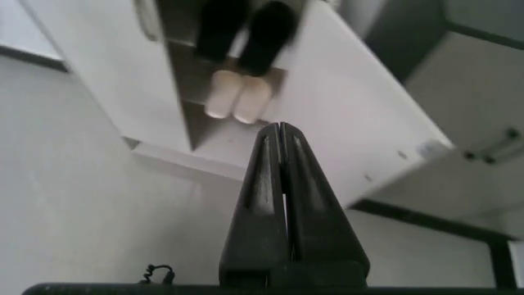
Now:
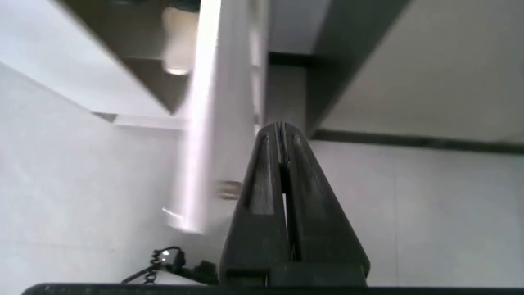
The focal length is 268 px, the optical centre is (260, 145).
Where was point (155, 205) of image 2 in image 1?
[153, 232]
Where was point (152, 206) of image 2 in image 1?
[150, 232]
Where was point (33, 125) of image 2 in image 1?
[61, 141]
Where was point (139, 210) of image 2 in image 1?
[136, 234]
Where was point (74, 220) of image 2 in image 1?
[70, 234]
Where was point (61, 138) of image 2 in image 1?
[83, 156]
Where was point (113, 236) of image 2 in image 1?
[103, 256]
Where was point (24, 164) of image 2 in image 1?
[40, 172]
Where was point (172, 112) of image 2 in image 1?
[193, 148]
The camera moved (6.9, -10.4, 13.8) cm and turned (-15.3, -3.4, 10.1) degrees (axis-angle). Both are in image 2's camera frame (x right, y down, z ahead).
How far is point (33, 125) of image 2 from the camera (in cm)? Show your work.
Same point in image 1: (61, 141)
Lens distortion: small
Corrected for the turn = (61, 141) rotated by (15.3, 3.4, -10.1) degrees = (77, 103)
Disparity in x = 77 - 33 = 44 px
Pixels from centre = 77 - 260 = -183 px
Depth = (focal length · move right - pixels from centre · move ahead) / disparity = (268 · 6.9 - (-183) · 13.8) / 44 = (1849.2 - (-2525.4)) / 44 = 4374.6 / 44 = 99.4 cm
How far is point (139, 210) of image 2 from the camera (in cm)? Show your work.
Same point in image 1: (136, 234)
Lens distortion: small
Corrected for the turn = (136, 234) rotated by (15.3, 3.4, -10.1) degrees = (171, 176)
Disparity in y = 176 - 210 = -34 px
Pixels from centre = 176 - 145 = 31 px
Depth = (focal length · move down - pixels from centre · move ahead) / disparity = (268 · (-10.4) - 31 · 13.8) / (-34) = (-2787.2 - 427.8) / (-34) = -3215 / (-34) = 94.6 cm
